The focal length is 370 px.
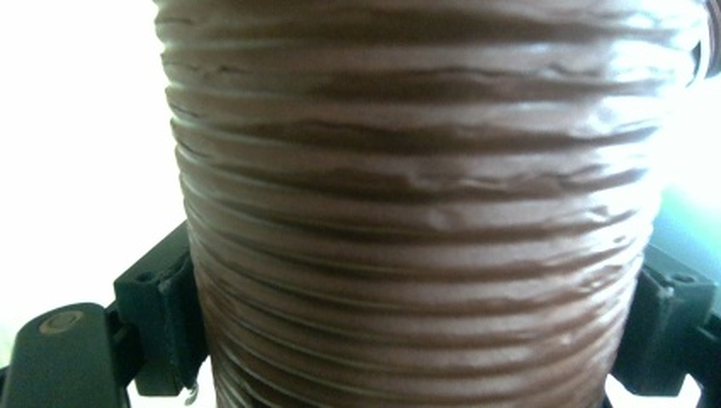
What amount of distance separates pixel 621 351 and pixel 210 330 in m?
0.079

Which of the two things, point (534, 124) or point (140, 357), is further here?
point (140, 357)

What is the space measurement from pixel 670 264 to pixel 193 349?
3.71 inches

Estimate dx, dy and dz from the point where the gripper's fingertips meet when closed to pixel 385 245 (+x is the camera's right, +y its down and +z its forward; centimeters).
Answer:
(-0.6, -0.3, -6.6)

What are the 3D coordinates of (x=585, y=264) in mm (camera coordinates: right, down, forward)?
(32, 8, 52)

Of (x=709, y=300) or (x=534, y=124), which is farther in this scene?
(x=709, y=300)

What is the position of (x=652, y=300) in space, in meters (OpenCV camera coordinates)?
(0.053, 0.017, 0.066)

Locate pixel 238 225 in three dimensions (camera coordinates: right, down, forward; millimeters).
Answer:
(-17, 3, 53)

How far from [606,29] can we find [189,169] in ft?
0.191

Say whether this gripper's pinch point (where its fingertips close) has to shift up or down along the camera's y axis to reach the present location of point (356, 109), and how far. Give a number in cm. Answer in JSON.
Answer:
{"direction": "up", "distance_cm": 1.9}

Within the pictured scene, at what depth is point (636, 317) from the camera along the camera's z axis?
69mm

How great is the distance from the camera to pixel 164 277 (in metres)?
0.066

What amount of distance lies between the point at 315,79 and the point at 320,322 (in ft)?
0.106

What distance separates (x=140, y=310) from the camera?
6.5 cm

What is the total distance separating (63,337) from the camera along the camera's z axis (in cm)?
5.9

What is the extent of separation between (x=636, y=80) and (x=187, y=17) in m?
0.058

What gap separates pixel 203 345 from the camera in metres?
0.075

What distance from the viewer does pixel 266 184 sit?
4.9 cm

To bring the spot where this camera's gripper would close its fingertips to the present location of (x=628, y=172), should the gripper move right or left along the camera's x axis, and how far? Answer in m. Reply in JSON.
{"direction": "right", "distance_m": 0.028}

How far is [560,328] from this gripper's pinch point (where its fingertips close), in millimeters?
63

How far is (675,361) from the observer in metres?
0.069

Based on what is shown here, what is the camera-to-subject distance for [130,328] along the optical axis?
0.212 ft

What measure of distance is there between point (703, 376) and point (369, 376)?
0.062 metres

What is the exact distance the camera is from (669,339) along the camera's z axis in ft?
0.219

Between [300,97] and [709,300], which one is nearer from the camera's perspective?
[300,97]
